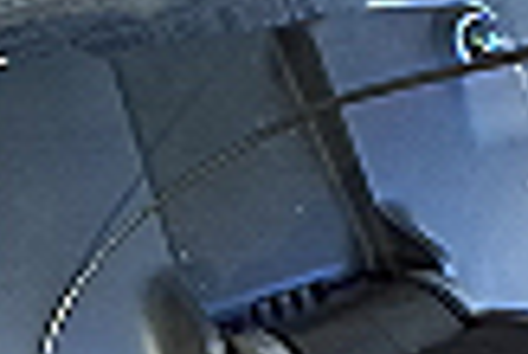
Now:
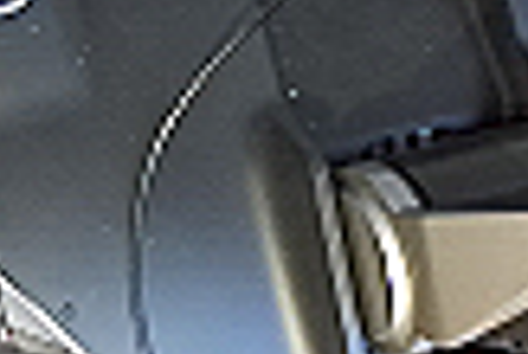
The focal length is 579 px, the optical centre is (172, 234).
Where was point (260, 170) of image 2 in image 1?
[157, 337]
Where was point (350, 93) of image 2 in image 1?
[236, 253]
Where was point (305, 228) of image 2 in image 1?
out of view
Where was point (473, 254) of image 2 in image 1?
out of view
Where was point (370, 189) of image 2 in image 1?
out of view
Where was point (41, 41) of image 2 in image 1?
out of view
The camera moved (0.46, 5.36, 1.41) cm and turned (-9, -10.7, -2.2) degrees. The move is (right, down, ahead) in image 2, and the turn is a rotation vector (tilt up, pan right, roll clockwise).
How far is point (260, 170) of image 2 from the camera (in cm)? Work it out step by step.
In image 1: (157, 337)
Lens distortion: small
With the camera's turn undone = (157, 337) rotated by (9, 10.7, 2.2) degrees = (263, 247)
Shift in y = 247 - 170 = 77 px
Pixels from centre = 247 - 234 = 13 px
Depth = (focal length * move down - pixels from centre * move ahead) / shift = (579 * 5.36 - 13 * 1.41) / 77 = (3103.44 - 18.33) / 77 = 3085.11 / 77 = 40.1 cm
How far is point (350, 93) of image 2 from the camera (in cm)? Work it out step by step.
In image 1: (236, 253)
Lens distortion: small
With the camera's turn undone = (236, 253) rotated by (9, 10.7, 2.2) degrees = (351, 165)
Shift in y = 165 - 93 = 72 px
Pixels from centre = 165 - 234 = -69 px
Depth = (focal length * move down - pixels from centre * move ahead) / shift = (579 * 5.36 - (-69) * 1.41) / 72 = (3103.44 - (-97.29)) / 72 = 3200.73 / 72 = 44.5 cm
